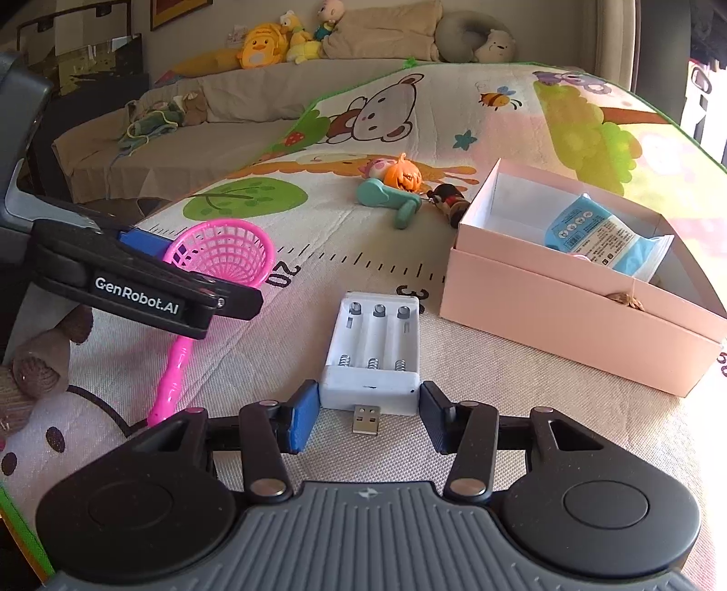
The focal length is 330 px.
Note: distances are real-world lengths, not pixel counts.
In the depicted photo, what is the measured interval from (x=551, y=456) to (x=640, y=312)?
0.14m

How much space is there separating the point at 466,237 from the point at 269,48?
1.67 metres

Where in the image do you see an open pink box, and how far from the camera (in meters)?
[568, 318], 0.171 meters

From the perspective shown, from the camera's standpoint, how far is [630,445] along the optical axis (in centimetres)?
13.6

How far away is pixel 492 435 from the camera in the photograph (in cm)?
7.5

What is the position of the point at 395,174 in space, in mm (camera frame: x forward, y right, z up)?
(355, 30, 146)

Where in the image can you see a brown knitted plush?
(32, 373)

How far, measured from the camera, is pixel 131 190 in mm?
1050

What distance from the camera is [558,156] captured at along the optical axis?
421mm

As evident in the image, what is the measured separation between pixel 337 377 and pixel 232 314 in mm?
65

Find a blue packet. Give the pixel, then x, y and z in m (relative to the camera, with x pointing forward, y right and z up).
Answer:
(600,237), at (0.213, 0.179, 0.054)

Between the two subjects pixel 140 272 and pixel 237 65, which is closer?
pixel 140 272

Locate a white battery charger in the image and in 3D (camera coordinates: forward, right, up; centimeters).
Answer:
(373, 350), at (15.5, 0.2, -2.0)

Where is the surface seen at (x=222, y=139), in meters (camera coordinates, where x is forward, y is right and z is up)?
(1.029, -0.519, 0.597)

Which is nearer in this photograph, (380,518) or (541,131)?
(380,518)

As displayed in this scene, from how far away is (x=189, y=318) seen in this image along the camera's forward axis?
122 mm

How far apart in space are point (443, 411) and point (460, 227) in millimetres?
111

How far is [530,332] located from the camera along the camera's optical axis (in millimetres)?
189

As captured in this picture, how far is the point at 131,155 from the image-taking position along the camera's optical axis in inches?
42.09

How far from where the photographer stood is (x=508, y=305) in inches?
7.36

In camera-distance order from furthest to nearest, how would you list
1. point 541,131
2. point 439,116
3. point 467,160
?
1. point 439,116
2. point 467,160
3. point 541,131
